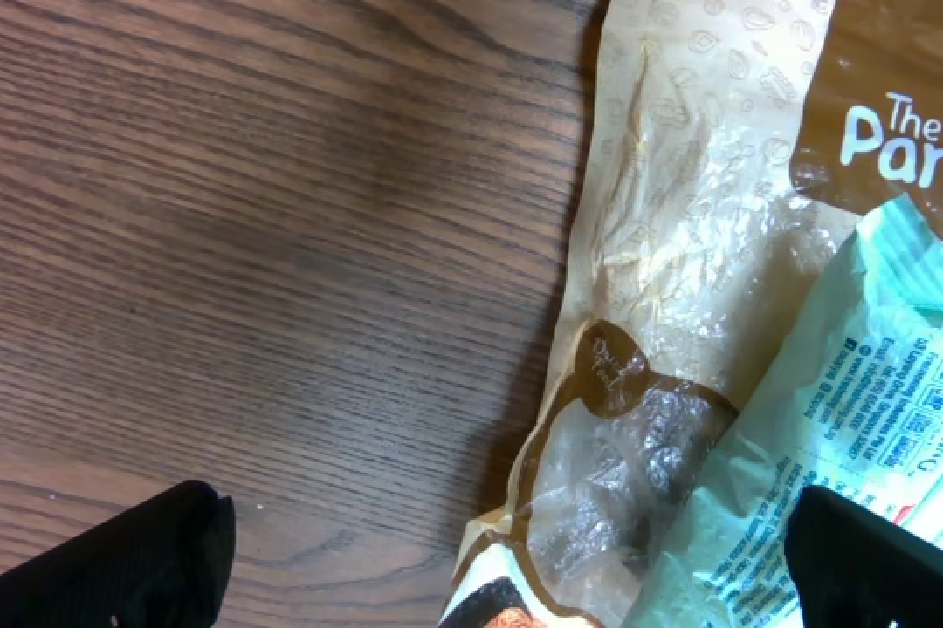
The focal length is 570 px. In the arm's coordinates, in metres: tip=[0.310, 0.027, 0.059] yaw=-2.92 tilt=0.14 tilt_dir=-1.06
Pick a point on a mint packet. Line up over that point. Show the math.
Mint packet: pixel (905, 372)
Spot straight below the gripper: (501, 359)
Offset right in the image ≈ 0.065 m
Offset up in the image ≈ 0.026 m (as if seen from straight overhead; perspective puts the point's pixel below the landing spot)
Image right, in the arm's axes = (cos(yaw), sin(yaw)) = (cos(-2.92), sin(-2.92)) = (-0.976, -0.220)
Image up, in the arm's axes = (-sin(yaw), cos(yaw)) = (0.220, -0.976)
Move = offset right × image right + offset up × image up = 0.065 × (-0.976, -0.220) + 0.026 × (0.220, -0.976) = (-0.058, -0.040) m
Target = tip + move = (0.310, 0.027) + (-0.058, -0.040) = (0.252, -0.013) m
Length of the move = √((-0.058)² + (-0.040)²) = 0.070 m
Lined up before the move (within 0.02 m)? 0.070 ≥ 0.02, so no
